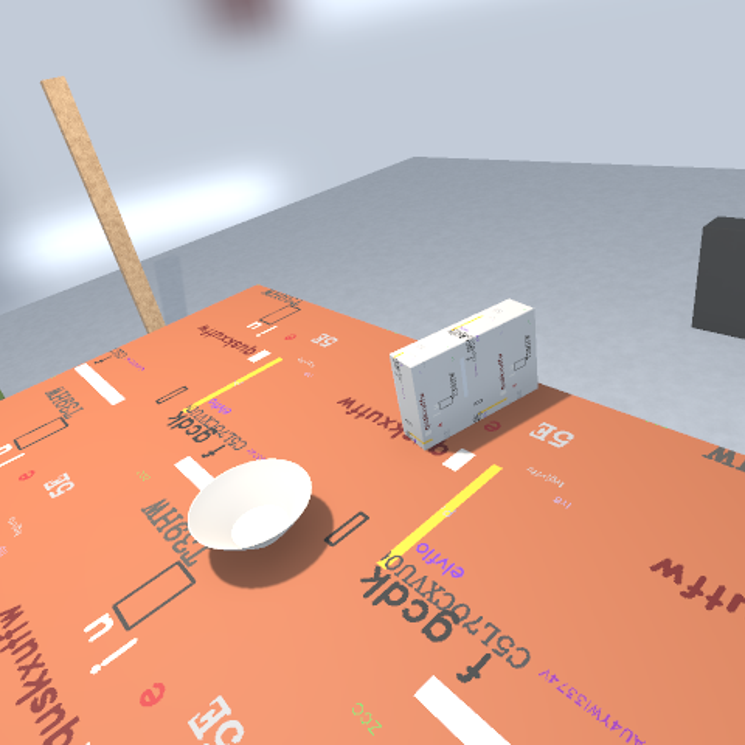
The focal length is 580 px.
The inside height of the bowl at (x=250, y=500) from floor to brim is 1.3 inches.
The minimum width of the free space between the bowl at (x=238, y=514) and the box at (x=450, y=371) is 4.9 inches.
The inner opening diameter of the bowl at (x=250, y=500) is 4.5 inches.
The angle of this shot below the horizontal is 30 deg.
